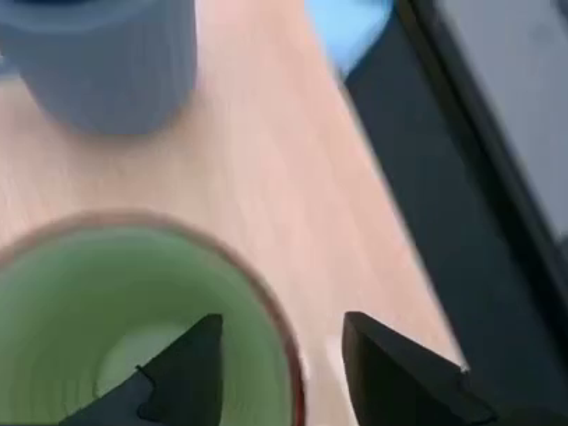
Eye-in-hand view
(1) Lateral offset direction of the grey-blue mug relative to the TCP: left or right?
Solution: Should be left.
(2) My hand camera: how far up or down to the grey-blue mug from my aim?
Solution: Jog 6.6 cm up.
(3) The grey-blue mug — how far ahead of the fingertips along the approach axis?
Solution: I'd say 8.8 cm.
